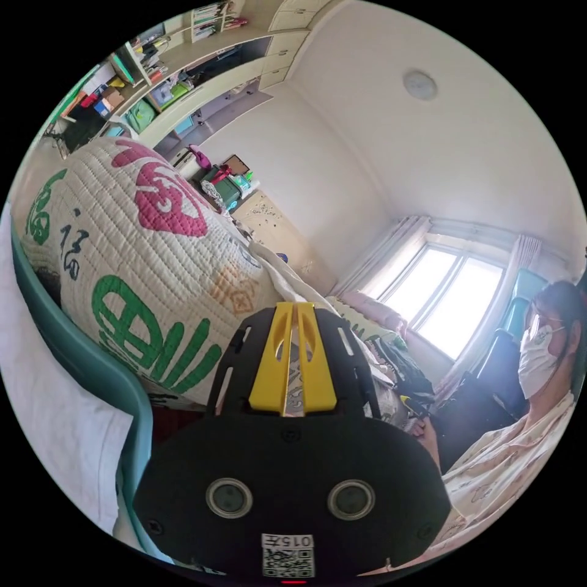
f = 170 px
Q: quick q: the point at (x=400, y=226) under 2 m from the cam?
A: no
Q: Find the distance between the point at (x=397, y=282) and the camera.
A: 2.89 m
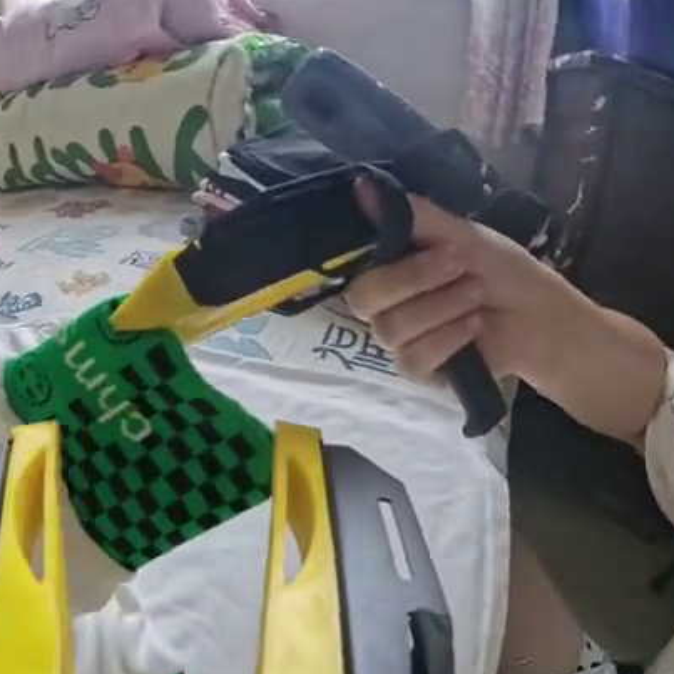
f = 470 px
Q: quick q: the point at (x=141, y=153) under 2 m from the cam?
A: yes
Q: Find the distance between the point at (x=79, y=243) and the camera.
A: 0.82 m
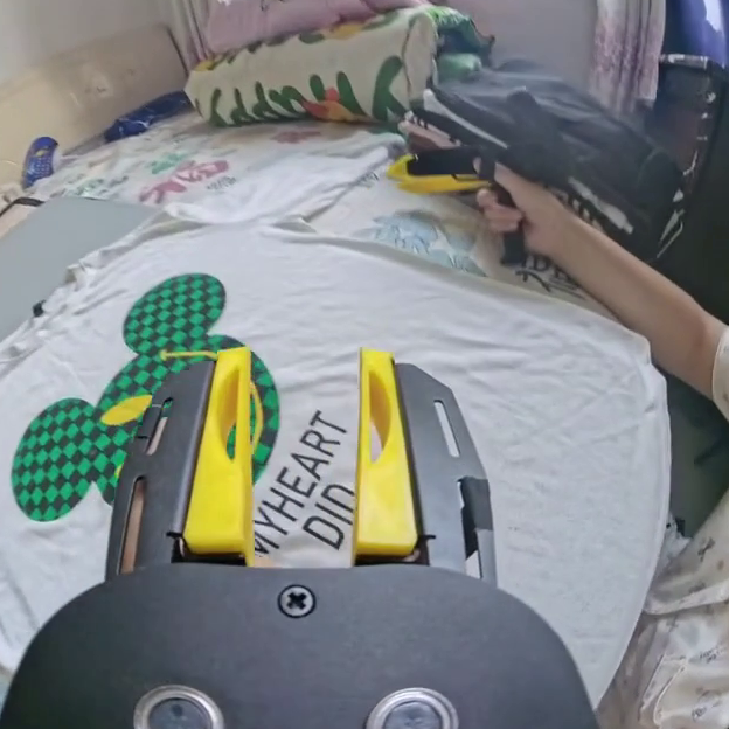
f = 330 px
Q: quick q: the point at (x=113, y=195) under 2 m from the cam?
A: yes
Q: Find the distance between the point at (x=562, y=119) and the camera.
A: 0.42 m
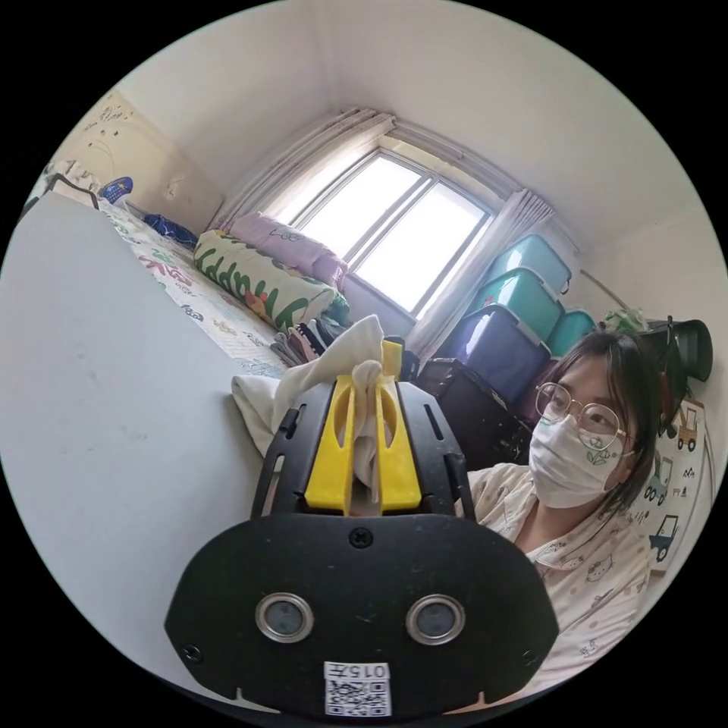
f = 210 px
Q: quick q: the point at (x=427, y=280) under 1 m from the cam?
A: no
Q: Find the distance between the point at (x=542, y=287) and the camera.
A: 1.03 m
